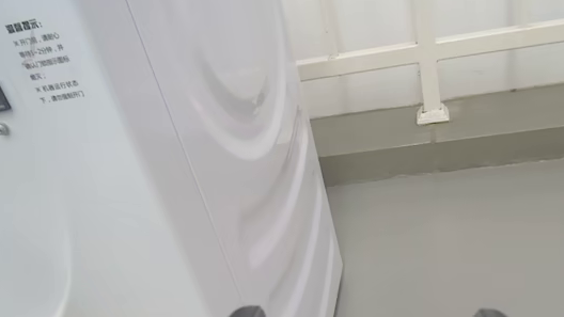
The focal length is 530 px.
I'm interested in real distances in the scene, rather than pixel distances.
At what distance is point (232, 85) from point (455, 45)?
0.51m

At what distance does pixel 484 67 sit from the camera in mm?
858

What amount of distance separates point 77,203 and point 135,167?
4.4 centimetres

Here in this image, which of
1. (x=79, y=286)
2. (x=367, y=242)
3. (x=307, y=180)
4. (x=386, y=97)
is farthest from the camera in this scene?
(x=386, y=97)

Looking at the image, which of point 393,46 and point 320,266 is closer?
point 320,266

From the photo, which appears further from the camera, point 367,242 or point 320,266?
point 367,242

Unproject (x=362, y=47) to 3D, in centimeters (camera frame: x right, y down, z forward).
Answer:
(12.8, -17.3, 83.9)

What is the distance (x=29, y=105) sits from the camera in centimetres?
27.2

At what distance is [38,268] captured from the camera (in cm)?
32.8

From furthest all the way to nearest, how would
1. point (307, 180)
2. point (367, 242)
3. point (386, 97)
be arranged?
point (386, 97) > point (367, 242) > point (307, 180)

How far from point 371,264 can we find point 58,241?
426 millimetres

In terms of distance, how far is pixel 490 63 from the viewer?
0.85 meters

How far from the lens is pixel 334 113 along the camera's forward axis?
0.93 meters

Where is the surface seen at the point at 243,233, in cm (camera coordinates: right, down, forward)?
(-2.8, 5.3, 37.4)

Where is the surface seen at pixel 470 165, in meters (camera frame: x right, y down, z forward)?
(0.290, 0.010, 0.781)

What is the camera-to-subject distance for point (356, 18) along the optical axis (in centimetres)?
82.2

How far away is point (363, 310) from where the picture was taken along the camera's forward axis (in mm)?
587

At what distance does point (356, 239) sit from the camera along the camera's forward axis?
27.58 inches

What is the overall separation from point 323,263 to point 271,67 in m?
0.22

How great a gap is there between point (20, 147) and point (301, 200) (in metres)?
0.28

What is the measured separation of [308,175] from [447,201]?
0.28 m

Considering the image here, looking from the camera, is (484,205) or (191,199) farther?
(484,205)

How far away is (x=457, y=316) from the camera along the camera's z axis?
0.54 meters
